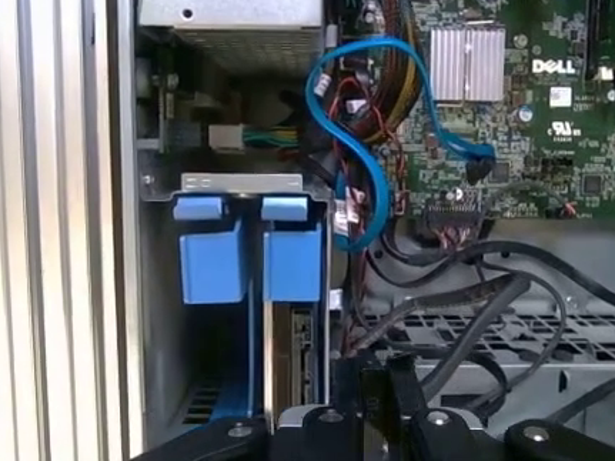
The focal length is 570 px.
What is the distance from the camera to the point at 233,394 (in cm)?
29.0

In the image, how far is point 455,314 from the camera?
0.357m

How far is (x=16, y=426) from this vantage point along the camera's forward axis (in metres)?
0.380

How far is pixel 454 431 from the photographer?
0.105 metres

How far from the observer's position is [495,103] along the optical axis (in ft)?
1.098

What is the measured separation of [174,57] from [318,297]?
4.31 inches

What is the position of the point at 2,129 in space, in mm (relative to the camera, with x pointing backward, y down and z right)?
(-354, -63, -191)

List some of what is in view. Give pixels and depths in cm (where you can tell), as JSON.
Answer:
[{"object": "blue cable", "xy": [354, 144]}, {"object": "perforated cage", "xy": [488, 340]}, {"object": "disk", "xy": [283, 360], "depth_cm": 22.0}]

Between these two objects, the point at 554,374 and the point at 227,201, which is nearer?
the point at 227,201

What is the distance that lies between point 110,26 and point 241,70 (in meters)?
0.110

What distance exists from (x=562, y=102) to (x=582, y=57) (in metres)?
0.029

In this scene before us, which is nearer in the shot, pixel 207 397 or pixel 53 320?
pixel 207 397

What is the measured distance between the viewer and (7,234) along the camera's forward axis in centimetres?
36.3

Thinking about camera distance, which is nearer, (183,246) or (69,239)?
(183,246)

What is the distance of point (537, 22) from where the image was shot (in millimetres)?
328

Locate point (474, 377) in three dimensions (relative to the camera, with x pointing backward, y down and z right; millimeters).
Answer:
(-277, 72, 82)

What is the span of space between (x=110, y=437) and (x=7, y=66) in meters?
0.247

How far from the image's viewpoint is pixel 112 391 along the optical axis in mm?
378
